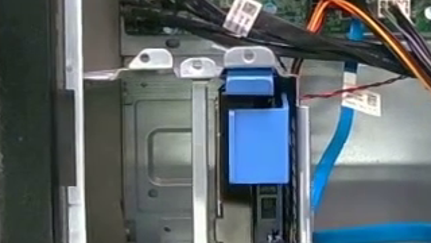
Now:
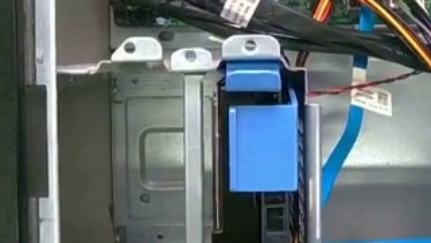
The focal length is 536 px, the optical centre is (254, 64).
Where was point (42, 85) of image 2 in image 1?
[71, 90]
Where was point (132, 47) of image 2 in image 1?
[147, 58]
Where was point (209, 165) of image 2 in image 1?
[212, 162]
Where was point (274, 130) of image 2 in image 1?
[268, 130]
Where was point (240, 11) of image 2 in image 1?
[240, 22]
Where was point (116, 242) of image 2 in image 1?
[126, 233]
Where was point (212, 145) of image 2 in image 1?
[214, 144]
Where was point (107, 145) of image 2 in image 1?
[118, 144]
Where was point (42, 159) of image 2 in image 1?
[71, 153]
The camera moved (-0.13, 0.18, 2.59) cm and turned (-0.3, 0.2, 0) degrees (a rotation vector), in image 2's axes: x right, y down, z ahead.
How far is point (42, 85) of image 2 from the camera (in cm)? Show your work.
Same point in image 1: (71, 90)
Lens distortion: small
Without the rotation = (71, 90) rotated by (0.3, -0.2, 0) degrees = (69, 87)
Shift in x = 69 - 42 = 27 px
Pixels from centre = 69 - 254 = -185 px
Depth = (focal length · move right - pixels from centre · move ahead) / shift = (536 · (-0.13) - (-185) · 2.59) / 27 = (-69.68 - (-479.15)) / 27 = 409.47 / 27 = 15.2 cm
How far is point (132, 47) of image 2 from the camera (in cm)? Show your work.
Same point in image 1: (147, 58)
Lens distortion: small
Without the rotation = (147, 58) rotated by (0.3, -0.2, 0) degrees = (145, 55)
Shift in x = 145 - 132 = 13 px
Pixels from centre = 145 - 254 = -109 px
Depth = (focal length · move right - pixels from centre · move ahead) / shift = (536 · (-0.13) - (-109) · 2.59) / 13 = (-69.68 - (-282.31)) / 13 = 212.63 / 13 = 16.4 cm
